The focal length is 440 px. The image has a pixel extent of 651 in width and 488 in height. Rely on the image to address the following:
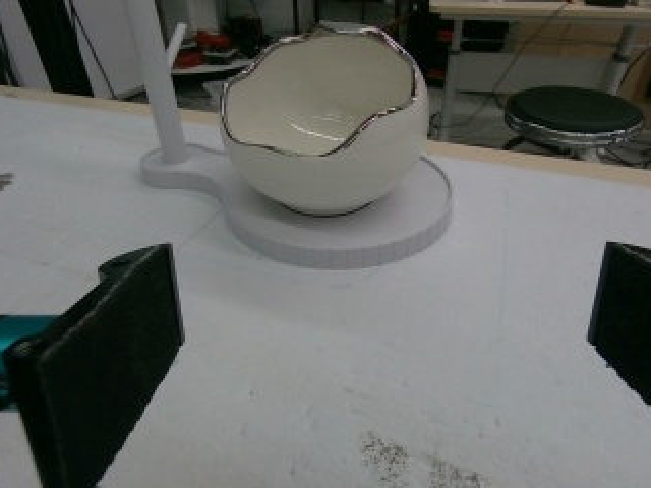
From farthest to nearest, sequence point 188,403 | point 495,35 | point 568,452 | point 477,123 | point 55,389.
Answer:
1. point 477,123
2. point 495,35
3. point 188,403
4. point 568,452
5. point 55,389

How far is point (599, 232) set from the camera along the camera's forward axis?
300 millimetres

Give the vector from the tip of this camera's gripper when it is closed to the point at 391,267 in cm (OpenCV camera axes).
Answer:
(2.9, 0.8, 16.1)

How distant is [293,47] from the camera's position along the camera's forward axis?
29.7cm

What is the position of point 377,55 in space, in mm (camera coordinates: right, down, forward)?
(33, -120, 281)

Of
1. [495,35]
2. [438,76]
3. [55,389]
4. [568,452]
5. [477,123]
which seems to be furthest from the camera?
[438,76]

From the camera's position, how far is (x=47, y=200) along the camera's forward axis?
0.350 m

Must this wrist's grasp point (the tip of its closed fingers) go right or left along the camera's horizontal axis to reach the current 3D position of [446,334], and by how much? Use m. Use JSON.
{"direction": "right", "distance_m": 0.051}

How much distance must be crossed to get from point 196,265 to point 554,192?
278mm

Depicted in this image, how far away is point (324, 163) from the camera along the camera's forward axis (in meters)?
0.242

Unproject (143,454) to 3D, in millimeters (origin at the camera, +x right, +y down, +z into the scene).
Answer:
(-73, 85, 180)

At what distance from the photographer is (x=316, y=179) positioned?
25.1 centimetres

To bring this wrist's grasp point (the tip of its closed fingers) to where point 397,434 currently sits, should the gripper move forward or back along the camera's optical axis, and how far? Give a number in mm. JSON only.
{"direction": "forward", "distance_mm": 72}

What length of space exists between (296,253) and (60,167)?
0.854 ft

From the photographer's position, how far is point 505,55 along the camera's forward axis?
1.659m

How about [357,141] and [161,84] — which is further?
[161,84]

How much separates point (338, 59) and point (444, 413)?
0.226 metres

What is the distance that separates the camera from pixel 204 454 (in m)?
0.179

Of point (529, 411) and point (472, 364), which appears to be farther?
point (472, 364)

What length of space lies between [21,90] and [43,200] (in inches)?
15.83

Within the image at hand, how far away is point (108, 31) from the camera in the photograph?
2100 millimetres

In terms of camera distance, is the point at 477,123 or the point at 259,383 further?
the point at 477,123

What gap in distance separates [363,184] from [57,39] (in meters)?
1.283

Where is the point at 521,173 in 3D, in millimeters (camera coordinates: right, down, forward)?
(169, -60, 374)

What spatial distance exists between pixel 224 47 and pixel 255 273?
9.557ft

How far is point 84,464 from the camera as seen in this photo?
62 mm

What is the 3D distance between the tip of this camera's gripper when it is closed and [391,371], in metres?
0.114
